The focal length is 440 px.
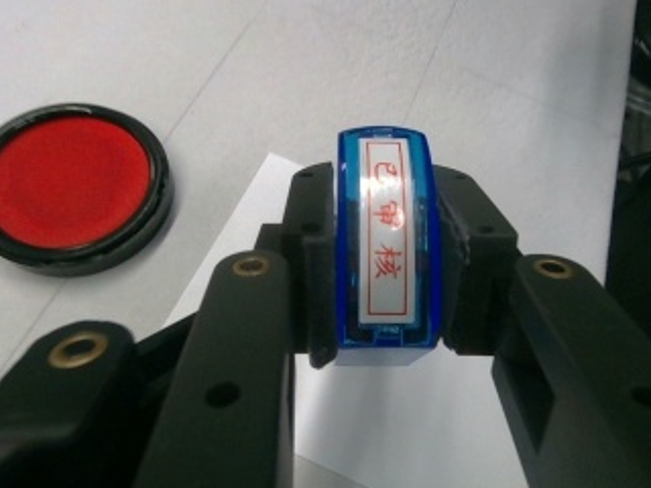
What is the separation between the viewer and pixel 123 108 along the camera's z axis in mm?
193

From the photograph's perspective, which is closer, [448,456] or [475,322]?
[475,322]

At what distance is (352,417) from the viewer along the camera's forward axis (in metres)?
0.151

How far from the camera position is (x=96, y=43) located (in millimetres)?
206

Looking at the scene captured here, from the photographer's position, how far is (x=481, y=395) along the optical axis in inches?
6.25

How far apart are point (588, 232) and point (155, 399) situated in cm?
19.5

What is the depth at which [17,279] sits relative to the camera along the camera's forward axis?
15.9 cm

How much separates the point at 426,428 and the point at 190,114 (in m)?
0.160

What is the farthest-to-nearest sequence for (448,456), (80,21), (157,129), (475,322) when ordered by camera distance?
(80,21) → (157,129) → (448,456) → (475,322)

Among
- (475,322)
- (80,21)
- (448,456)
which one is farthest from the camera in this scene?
(80,21)

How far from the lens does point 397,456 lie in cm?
14.8

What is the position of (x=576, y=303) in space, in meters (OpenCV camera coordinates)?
(0.039, 0.009, 0.067)

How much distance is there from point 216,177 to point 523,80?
0.168 metres

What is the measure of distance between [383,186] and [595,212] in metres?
0.153

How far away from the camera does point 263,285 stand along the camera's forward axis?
7.4cm

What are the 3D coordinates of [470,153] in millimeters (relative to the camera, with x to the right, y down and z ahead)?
(69, -43, 204)

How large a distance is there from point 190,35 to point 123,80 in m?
0.040

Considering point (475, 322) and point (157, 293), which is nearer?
point (475, 322)

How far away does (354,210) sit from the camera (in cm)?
9.5

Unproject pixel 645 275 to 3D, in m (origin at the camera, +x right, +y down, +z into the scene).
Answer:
(0.143, 0.014, 0.188)

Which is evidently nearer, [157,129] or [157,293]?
[157,293]

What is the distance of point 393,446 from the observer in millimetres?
149

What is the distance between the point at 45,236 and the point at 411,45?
0.190 metres
